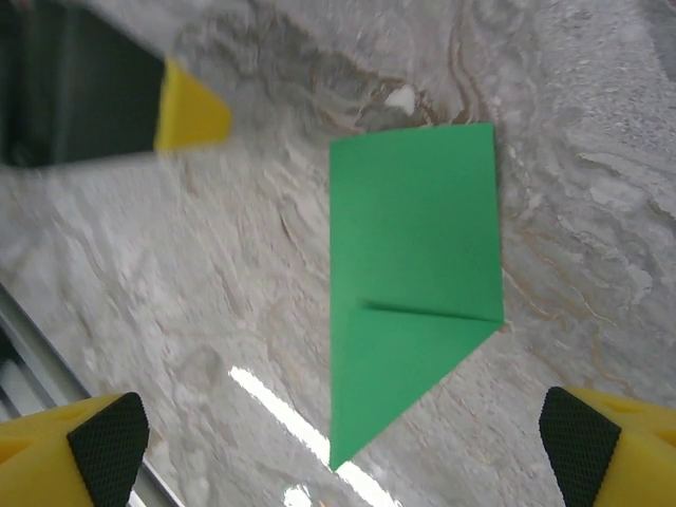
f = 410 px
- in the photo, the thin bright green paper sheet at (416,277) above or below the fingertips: Above.
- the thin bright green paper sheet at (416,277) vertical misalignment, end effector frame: Down by 4 centimeters.
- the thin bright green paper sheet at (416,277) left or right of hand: Right.
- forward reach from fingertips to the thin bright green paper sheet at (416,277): 13 centimeters.
